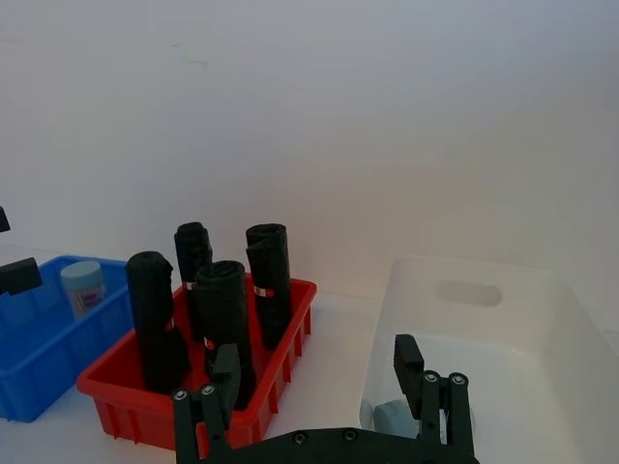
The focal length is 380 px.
distance from camera to pixel 479,86?
17.9 inches
distance camera pixel 306,107
20.6 inches
How far from the camera would you say pixel 570,187 is?
18.4 inches
From the camera's viewpoint, is pixel 75,448 closer in than pixel 338,140?
yes
Pixel 25,219 is how far from the camera?
30.1 inches
What distance separates pixel 20,56 from the camera?
24.4 inches
distance from pixel 306,107 to pixel 570,187?
13.9 inches
